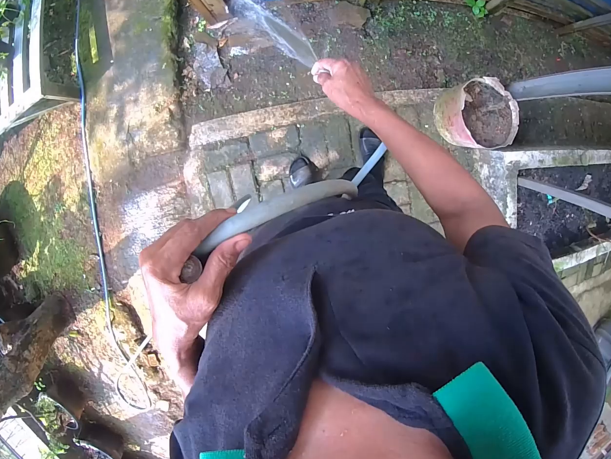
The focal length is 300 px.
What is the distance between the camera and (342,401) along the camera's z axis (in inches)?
5.97

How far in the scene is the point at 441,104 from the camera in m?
1.056

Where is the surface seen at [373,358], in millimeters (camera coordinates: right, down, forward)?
(39, 74, 158)

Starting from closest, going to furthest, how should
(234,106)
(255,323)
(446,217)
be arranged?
1. (255,323)
2. (446,217)
3. (234,106)

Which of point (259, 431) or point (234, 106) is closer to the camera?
point (259, 431)

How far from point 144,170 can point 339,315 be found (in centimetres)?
135.3

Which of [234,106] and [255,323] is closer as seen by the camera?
[255,323]

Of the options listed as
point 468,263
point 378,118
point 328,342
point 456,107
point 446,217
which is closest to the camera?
point 328,342

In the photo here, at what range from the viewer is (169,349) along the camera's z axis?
9.48 inches

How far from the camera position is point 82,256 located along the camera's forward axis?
132.3 centimetres

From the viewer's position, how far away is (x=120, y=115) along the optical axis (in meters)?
1.105

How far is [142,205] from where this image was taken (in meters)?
1.282

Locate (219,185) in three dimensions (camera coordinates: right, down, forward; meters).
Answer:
(-0.369, -0.192, 1.246)

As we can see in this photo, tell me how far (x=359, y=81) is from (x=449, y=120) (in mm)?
806

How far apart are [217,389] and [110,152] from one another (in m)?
1.371

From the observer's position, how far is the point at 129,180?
4.105 ft

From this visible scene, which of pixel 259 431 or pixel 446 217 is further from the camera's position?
pixel 446 217

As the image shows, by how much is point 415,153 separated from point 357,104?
11.5 cm

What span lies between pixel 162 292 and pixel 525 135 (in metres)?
1.693

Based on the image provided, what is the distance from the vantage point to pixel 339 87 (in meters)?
0.411

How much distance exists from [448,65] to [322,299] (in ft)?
4.660

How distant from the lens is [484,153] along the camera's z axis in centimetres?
112.4

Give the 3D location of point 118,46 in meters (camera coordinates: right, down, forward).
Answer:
(-0.853, -0.869, 0.996)
